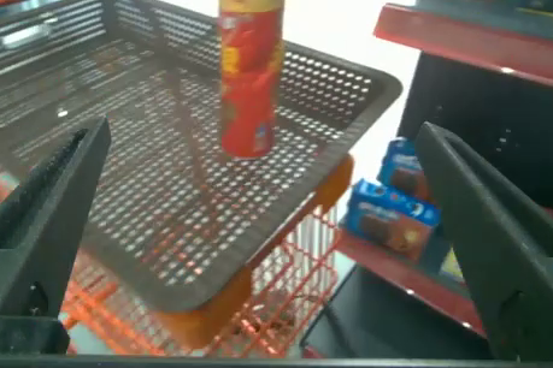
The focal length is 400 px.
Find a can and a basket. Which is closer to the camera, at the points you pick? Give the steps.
Can: pixel (249, 55), depth ≈ 35.6 cm
Basket: pixel (25, 67), depth ≈ 58.8 cm
Compare the depths: 35.6 < 58.8
Closer: can
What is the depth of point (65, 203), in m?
0.097
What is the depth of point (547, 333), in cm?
7.3
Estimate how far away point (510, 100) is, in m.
0.586
